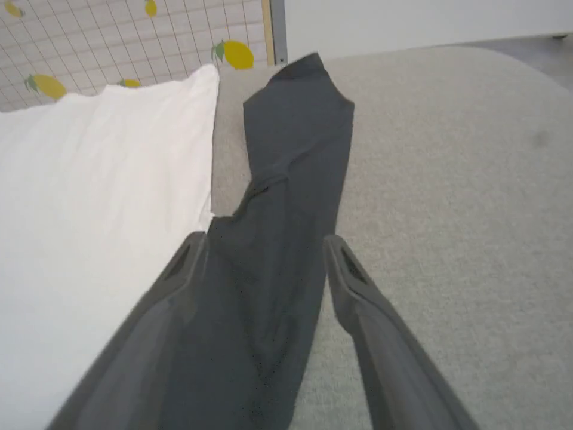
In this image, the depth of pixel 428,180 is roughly 222 millimeters.
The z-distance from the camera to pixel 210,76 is 363 millimeters.
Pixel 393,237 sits 192 millimeters from the camera.
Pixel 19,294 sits 178 millimeters from the camera.
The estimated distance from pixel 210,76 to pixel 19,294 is 308 millimeters.
